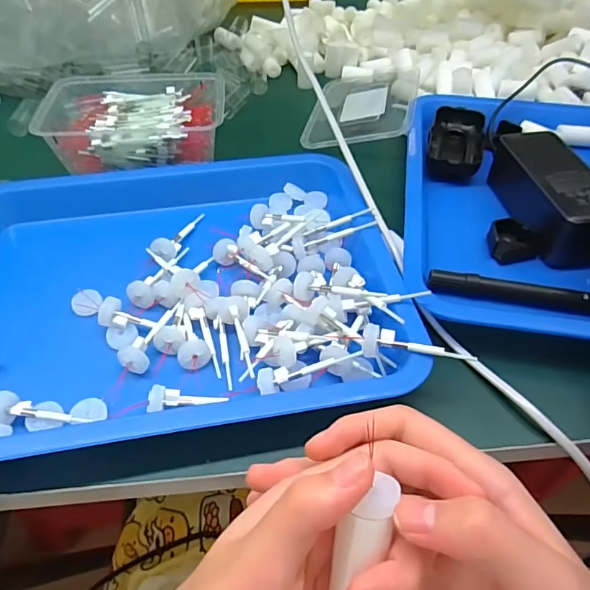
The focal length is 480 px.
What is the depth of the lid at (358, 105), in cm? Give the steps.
Endpoints: (300, 144), (418, 73)
Physical span ≈ 15.7 cm
Span in the image = √((418 − 300)² + (144 − 73)²) = 138 px
Depth = focal length × physical span ÷ span in the image = 480 × 15.7 ÷ 138 = 54.6 cm
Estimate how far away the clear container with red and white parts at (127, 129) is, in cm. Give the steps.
Endpoints: (28, 128), (223, 117)
Physical span ≈ 19.5 cm
Span in the image = √((223 − 28)² + (128 − 117)²) = 195 px
Depth = focal length × physical span ÷ span in the image = 480 × 19.5 ÷ 195 = 48.0 cm
